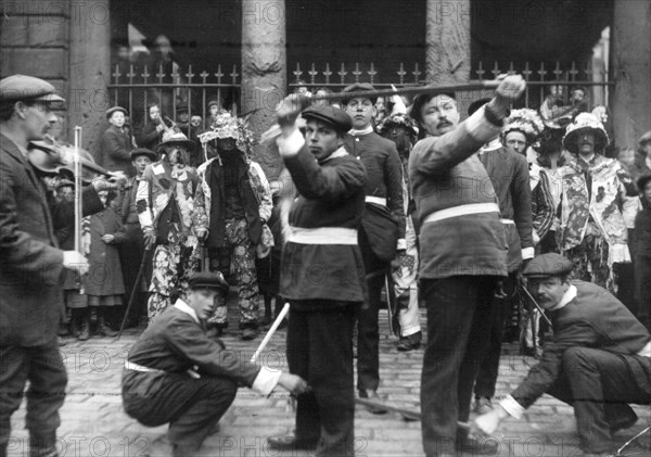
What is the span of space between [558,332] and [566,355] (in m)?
0.17

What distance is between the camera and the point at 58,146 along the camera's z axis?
195 inches

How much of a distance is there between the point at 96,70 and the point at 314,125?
6.73m

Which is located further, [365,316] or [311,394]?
[365,316]

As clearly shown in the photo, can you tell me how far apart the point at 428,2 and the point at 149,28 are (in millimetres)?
7992

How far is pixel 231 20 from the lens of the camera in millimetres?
16422

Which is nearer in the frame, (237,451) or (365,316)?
(237,451)

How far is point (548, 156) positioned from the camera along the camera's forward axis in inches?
348

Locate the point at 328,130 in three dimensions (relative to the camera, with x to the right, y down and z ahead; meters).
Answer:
(0.02, -0.56, 4.93)

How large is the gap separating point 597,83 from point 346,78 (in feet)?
19.9

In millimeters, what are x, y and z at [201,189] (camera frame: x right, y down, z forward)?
(-1231, -387, 8531)

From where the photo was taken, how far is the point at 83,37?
1095 cm

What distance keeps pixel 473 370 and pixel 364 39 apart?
1247 cm

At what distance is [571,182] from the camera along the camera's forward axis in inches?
316

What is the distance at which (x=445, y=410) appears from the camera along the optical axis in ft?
15.0

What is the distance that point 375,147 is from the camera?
21.4ft

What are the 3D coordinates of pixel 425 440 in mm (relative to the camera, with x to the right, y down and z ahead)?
(535, 1128, 4590)

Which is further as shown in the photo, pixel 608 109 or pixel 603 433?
pixel 608 109

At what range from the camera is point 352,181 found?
474 centimetres

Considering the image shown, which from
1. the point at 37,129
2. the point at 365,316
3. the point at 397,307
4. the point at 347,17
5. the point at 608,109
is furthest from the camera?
the point at 347,17

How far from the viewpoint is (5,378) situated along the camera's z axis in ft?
14.1

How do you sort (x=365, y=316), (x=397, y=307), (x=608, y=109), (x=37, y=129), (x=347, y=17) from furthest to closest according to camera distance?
(x=347, y=17), (x=608, y=109), (x=397, y=307), (x=365, y=316), (x=37, y=129)

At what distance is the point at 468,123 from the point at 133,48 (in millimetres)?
13167
